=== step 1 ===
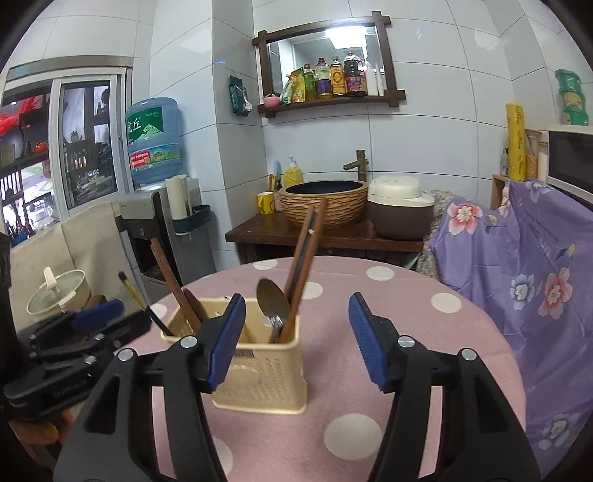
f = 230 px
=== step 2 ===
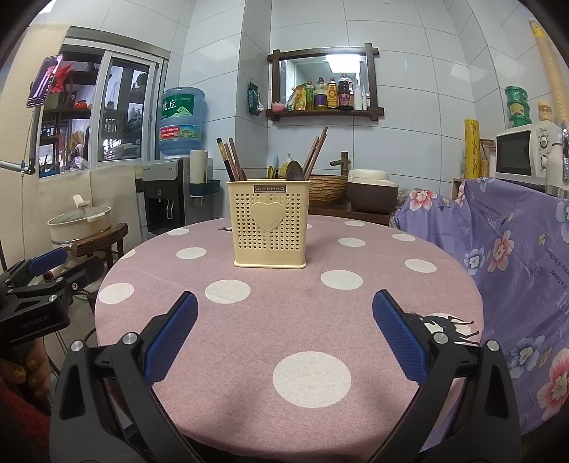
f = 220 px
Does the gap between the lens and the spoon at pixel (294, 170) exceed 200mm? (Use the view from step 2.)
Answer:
Yes.
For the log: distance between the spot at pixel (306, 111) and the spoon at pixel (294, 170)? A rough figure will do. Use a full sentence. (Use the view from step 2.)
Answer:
A straight line from the spot at pixel (306, 111) to the spoon at pixel (294, 170) would be 1048mm long.
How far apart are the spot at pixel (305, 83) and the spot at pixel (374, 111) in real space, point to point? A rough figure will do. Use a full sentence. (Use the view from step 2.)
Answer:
As the crow flies, the spot at pixel (305, 83) to the spot at pixel (374, 111) is 475mm.
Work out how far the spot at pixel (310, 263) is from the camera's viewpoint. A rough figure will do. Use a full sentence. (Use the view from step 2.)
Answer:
The camera sees the spot at pixel (310, 263) at a depth of 417mm.
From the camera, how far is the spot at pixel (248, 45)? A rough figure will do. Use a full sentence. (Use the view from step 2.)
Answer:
Seen from the camera, the spot at pixel (248, 45) lies at a depth of 1004mm.
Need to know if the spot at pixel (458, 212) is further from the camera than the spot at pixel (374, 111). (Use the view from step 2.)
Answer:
No.
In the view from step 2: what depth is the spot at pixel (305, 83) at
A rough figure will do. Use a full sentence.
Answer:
The distance between the lens and the spot at pixel (305, 83) is 1188mm.
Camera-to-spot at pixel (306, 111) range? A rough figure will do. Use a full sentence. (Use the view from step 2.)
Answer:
The spot at pixel (306, 111) has a depth from the camera of 1222mm.
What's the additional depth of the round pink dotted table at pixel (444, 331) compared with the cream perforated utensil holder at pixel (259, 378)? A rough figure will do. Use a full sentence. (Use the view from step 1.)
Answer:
The round pink dotted table at pixel (444, 331) sits deeper in the scene than the cream perforated utensil holder at pixel (259, 378), by 124mm.
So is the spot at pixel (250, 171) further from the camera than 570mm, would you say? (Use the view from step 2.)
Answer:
Yes.
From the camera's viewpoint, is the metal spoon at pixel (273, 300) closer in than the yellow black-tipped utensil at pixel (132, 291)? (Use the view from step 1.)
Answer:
No.
